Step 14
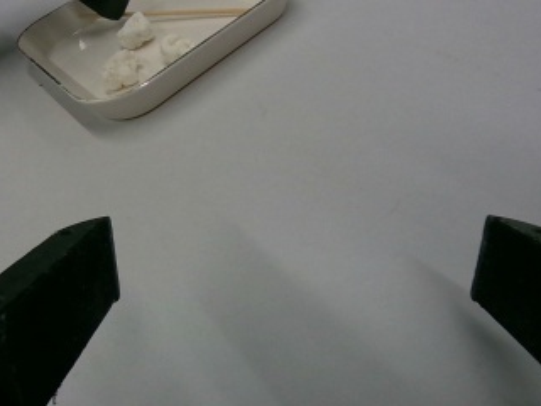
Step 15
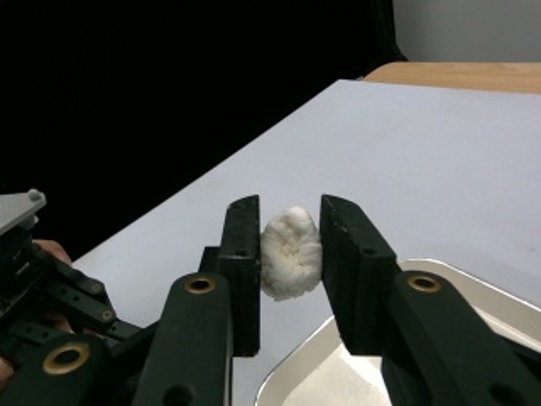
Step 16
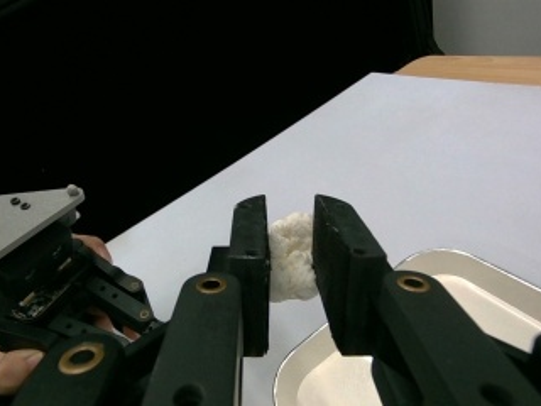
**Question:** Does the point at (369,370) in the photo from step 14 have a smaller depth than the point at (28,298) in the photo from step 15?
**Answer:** Yes

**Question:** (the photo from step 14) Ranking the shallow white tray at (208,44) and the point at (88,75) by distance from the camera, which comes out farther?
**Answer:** point at (88,75)

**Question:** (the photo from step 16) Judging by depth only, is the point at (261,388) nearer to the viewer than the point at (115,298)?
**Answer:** No

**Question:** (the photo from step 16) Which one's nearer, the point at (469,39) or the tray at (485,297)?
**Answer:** tray at (485,297)

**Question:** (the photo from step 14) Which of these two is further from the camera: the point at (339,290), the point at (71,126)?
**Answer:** point at (71,126)

